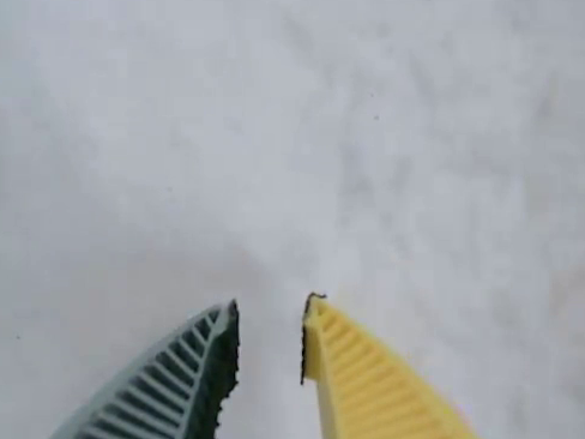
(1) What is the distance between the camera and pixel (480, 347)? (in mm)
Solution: 142 millimetres.
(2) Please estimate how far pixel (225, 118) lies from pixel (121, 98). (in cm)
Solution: 2.9 centimetres.
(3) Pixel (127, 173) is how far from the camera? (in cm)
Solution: 14.8 centimetres.
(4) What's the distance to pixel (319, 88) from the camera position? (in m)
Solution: 0.145 metres.
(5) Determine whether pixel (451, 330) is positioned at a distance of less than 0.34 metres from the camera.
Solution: Yep.
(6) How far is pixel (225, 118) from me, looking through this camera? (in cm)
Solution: 14.6 centimetres.
